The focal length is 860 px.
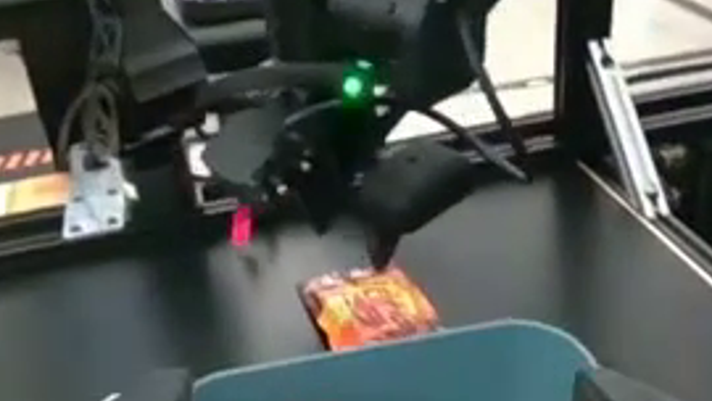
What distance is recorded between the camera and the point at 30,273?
0.670 metres

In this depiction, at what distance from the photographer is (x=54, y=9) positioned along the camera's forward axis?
3.106 feet

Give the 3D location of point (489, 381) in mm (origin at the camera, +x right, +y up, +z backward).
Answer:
(68, -94, -444)

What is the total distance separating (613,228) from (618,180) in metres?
0.069

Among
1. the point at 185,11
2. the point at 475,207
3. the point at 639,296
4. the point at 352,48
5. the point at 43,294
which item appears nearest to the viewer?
the point at 352,48

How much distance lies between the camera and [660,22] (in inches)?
131.90

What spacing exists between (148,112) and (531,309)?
312 millimetres

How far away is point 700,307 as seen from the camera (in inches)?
22.45

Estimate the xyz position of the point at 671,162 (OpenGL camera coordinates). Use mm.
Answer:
(287, 34, -801)

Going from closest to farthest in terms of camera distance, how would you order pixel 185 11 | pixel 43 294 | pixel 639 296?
pixel 639 296, pixel 43 294, pixel 185 11

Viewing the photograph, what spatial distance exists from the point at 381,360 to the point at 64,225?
0.369 m

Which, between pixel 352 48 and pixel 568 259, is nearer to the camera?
pixel 352 48

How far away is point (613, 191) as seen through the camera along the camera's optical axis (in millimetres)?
714

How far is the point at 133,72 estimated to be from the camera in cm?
61.4

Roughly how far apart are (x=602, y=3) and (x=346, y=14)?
33.7 cm

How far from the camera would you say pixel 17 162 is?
2874mm

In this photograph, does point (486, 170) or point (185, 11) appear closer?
point (486, 170)

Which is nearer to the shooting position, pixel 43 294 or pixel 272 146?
pixel 272 146

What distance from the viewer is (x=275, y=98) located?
494 millimetres

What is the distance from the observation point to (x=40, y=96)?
1005 mm

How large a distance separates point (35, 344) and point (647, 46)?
9.674ft

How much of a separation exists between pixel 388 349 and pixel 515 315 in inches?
6.82

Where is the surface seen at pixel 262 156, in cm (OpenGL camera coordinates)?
(-5.2, 2.4, -47.2)
